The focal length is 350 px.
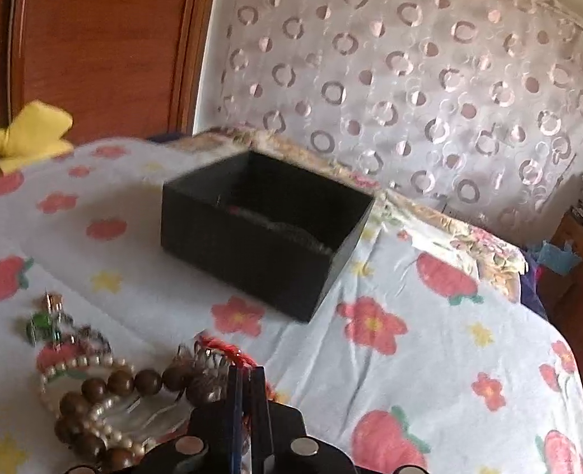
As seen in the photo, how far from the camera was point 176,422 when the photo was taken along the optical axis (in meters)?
0.138

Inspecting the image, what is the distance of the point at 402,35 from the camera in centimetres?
166.0

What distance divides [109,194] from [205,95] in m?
2.154

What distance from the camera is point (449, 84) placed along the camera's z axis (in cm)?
168.1

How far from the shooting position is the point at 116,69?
918 millimetres

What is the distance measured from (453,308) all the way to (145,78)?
119.3 cm

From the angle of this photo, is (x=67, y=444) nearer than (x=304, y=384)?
Yes

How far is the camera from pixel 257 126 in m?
2.199

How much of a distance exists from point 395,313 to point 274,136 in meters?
1.281

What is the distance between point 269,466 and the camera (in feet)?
0.220

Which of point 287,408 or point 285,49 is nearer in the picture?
point 287,408

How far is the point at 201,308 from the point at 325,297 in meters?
0.090

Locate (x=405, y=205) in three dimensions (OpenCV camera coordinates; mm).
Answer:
(436, -128, 1269)

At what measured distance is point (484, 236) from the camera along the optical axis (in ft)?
3.976

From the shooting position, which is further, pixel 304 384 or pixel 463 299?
pixel 463 299

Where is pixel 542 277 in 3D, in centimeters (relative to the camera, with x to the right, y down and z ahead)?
(127.0, 13.7, 138.9)

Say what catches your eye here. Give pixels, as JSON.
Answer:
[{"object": "red cord bracelet", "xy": [225, 349]}]

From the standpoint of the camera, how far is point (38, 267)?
0.202 m
